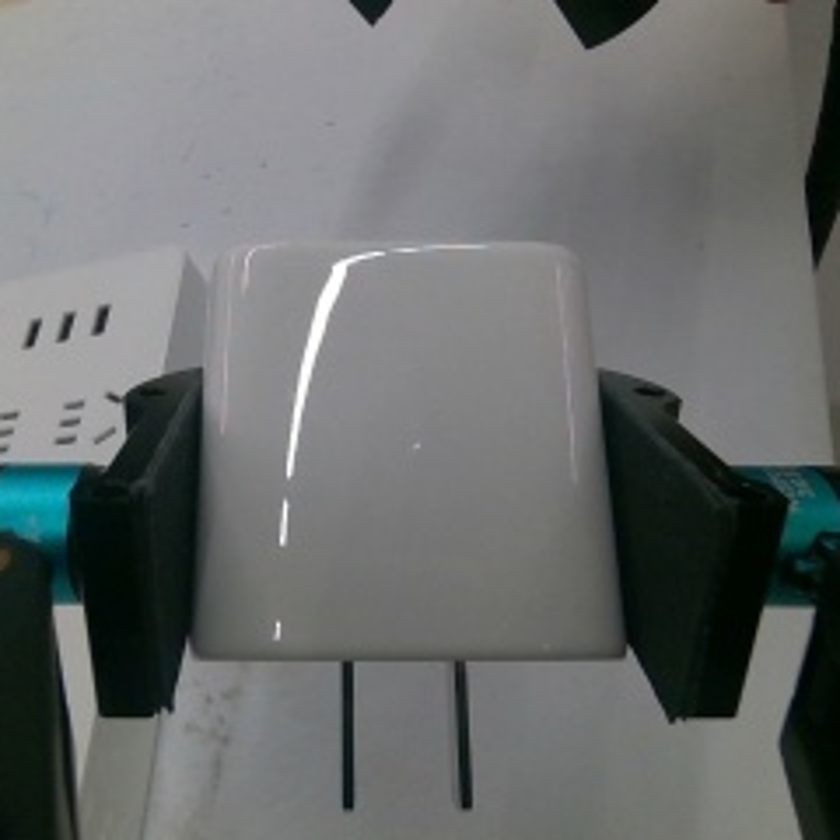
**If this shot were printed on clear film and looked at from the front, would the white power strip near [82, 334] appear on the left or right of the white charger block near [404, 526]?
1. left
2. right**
1.

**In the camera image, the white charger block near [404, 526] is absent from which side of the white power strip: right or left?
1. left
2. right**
1.

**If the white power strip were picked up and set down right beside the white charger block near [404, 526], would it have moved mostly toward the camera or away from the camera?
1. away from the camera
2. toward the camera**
2.

